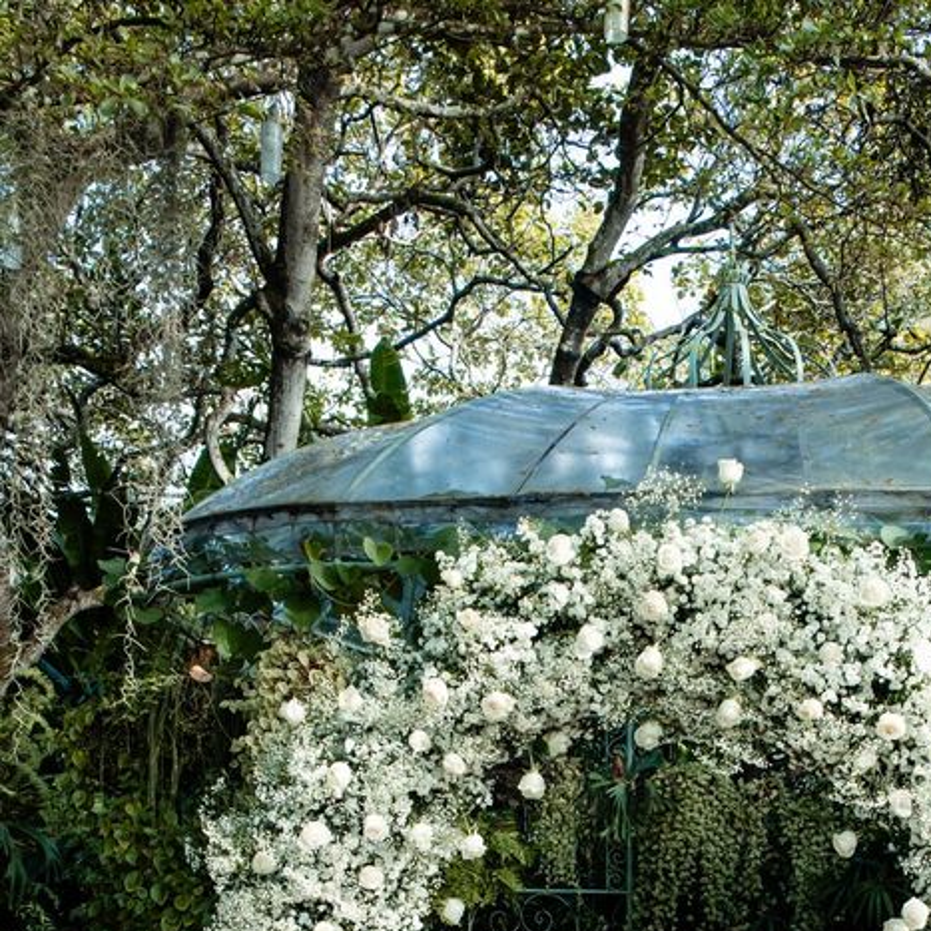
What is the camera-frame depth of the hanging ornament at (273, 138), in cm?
657.8
